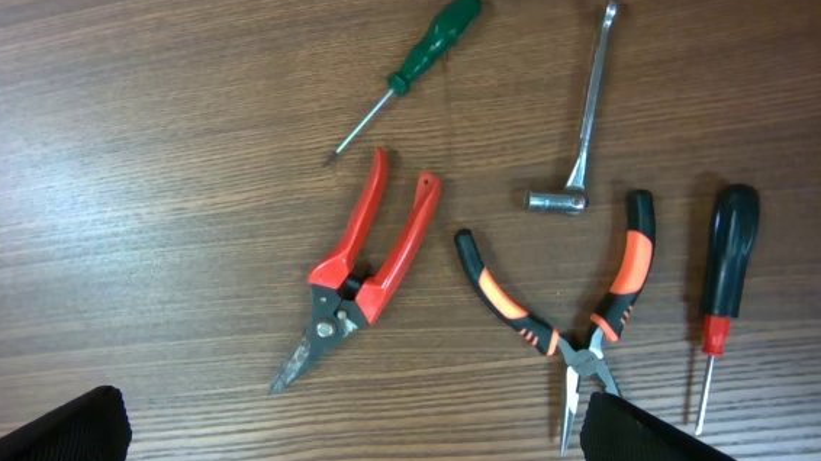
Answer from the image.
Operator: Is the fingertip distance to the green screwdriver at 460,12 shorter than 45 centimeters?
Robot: Yes.
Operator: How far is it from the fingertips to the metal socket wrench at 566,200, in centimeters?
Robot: 22.8 centimeters.
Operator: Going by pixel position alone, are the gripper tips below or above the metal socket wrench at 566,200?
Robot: Below.
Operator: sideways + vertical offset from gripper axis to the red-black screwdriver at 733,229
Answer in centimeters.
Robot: 21.2 centimeters to the right, 3.2 centimeters down.
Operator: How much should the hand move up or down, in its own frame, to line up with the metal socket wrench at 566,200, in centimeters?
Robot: 2.2 centimeters down.
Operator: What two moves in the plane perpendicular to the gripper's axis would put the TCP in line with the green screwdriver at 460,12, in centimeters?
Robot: 6.2 centimeters to the right, 7.9 centimeters up.
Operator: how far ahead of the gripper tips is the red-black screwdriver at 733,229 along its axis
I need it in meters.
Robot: 0.171 meters.
